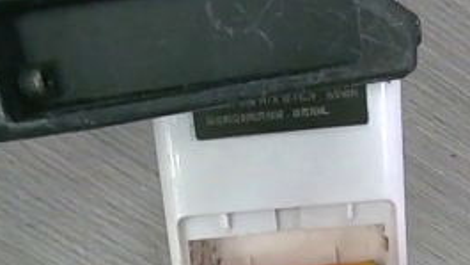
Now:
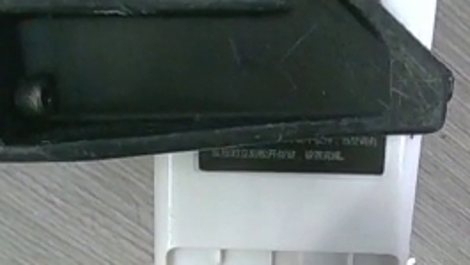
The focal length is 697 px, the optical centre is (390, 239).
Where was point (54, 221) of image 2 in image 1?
out of view
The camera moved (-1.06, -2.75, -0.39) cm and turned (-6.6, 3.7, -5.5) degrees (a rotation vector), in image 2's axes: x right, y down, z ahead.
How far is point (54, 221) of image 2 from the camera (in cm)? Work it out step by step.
Same point in image 1: out of view, so can't triangulate
Estimated depth ≈ 30.1 cm
